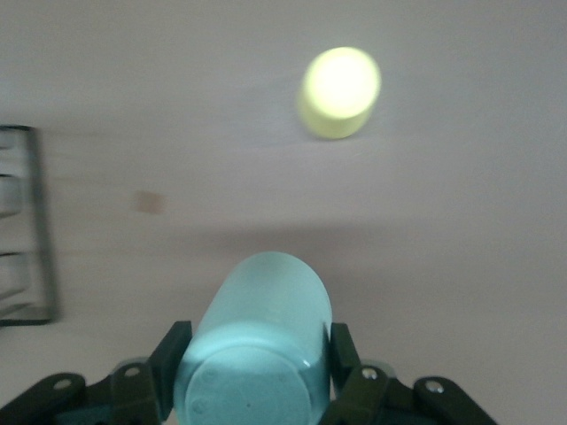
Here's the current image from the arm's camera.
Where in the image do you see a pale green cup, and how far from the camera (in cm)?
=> x=258, y=346, 12cm
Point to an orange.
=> I can't spot any orange.
